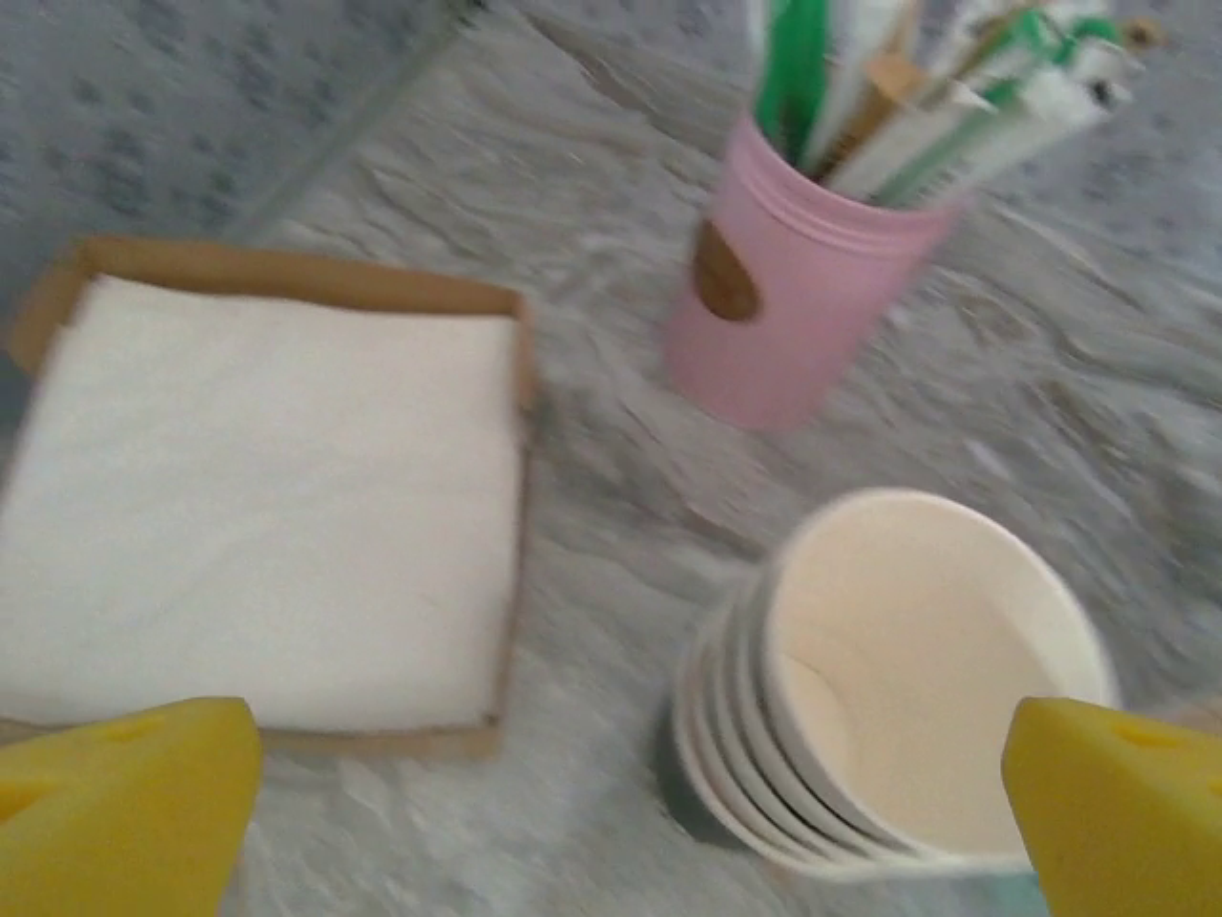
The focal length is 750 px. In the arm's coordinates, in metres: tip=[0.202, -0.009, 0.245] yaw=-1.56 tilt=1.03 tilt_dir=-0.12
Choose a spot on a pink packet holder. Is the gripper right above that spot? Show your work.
Pink packet holder: at (783, 306)
Spot straight below the gripper: (507, 874)
Offset right in the image ~ 0.100 m
Offset up in the image ~ 0.224 m
Image right, in the arm's axes = (cos(yaw), sin(yaw)) = (cos(-1.56), sin(-1.56)) = (0.011, -1.000)
Image up, in the arm's axes = (-sin(yaw), cos(yaw)) = (1.000, 0.011)
Move = offset right * image right + offset up * image up = 0.100 * (0.011, -1.000) + 0.224 * (1.000, 0.011) = (0.225, -0.098) m
New position = tip + move = (0.202, -0.009) + (0.225, -0.098) = (0.427, -0.107) m
Distance to move = sqrt(0.225**2 + (-0.098)**2) = 0.245 m
Lined up (within 0.02 m)? 0.245 >= 0.02, so no
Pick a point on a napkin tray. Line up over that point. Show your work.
Napkin tray: at (287, 274)
Spot straight below the gripper: (507, 874)
Offset right in the image ~ -0.128 m
Offset up in the image ~ 0.246 m
Image right, in the arm's axes = (cos(yaw), sin(yaw)) = (cos(-1.56), sin(-1.56)) = (0.011, -1.000)
Image up, in the arm's axes = (-sin(yaw), cos(yaw)) = (1.000, 0.011)
Move = offset right * image right + offset up * image up = -0.128 * (0.011, -1.000) + 0.246 * (1.000, 0.011) = (0.245, 0.131) m
New position = tip + move = (0.202, -0.009) + (0.245, 0.131) = (0.447, 0.122) m
Distance to move = sqrt(0.245**2 + 0.131**2) = 0.278 m
Lined up before the move (within 0.02 m)? 0.278 >= 0.02, so no
